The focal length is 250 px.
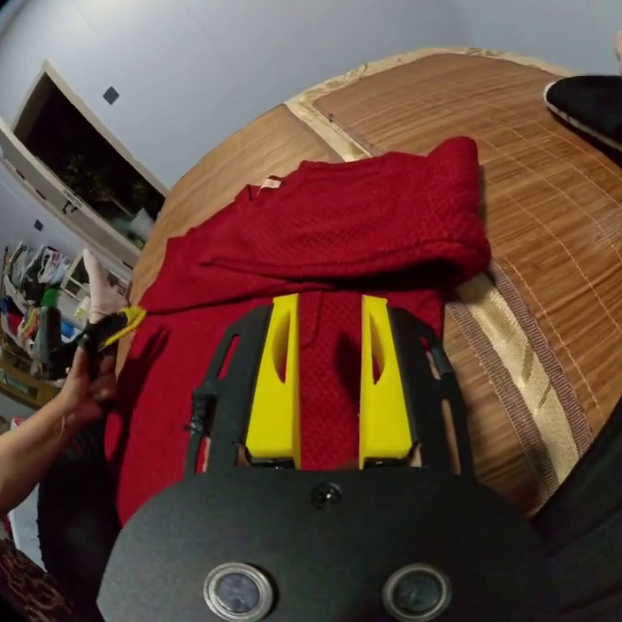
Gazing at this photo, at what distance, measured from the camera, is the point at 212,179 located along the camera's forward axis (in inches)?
31.64

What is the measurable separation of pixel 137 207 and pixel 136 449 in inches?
143.72

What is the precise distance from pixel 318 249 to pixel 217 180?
0.689m

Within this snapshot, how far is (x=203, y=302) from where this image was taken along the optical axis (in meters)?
0.347

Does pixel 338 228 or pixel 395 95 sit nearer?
pixel 338 228

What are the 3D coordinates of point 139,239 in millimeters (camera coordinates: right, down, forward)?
(-2258, -913, 2718)

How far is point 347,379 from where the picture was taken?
0.657ft

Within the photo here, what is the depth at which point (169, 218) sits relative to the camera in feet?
2.777

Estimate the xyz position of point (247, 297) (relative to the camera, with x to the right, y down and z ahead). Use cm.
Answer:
(-8.1, -1.7, 30.5)

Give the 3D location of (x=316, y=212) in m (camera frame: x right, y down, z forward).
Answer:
(0.005, -0.126, 0.301)

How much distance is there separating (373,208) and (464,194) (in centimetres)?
11.0

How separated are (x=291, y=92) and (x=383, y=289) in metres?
1.302

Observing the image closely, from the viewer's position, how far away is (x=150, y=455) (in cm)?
26.0

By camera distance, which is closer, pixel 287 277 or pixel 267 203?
pixel 287 277

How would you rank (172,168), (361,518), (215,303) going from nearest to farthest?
(361,518) → (215,303) → (172,168)

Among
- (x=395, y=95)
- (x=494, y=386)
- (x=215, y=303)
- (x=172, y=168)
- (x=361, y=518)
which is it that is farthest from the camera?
(x=172, y=168)

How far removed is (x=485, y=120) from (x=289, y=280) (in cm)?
42.6

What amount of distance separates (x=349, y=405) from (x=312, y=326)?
8.3cm

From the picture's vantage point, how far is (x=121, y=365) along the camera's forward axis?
1.580 ft

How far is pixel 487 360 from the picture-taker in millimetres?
153

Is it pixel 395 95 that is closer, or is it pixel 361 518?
pixel 361 518

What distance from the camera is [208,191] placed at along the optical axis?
73.2cm

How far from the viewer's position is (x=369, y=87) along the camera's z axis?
1.980 ft
